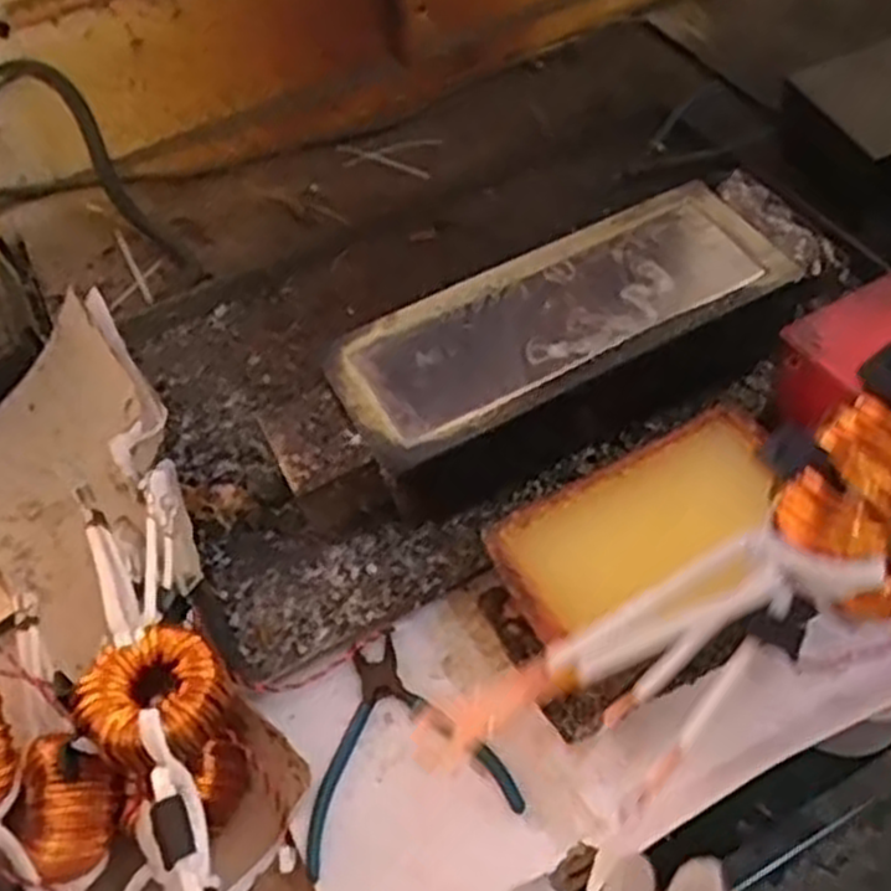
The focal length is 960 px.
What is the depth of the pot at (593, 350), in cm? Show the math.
Edge pixels: (367, 446), (782, 246)
Real size across the line of sight ≈ 35.6 cm
Size in the image = √((782 − 367)² + (446 − 246)²) = 461 px
Depth = focal length × real size / size in the image = 960 × 35.6 / 461 = 74.1 cm
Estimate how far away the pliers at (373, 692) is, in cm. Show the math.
Edge pixels: (304, 866), (522, 795)
Real size across the line of sight ≈ 14.3 cm
Size in the image = √((522 − 304)² + (866 − 795)²) = 229 px
Depth = focal length × real size / size in the image = 960 × 14.3 / 229 = 59.9 cm
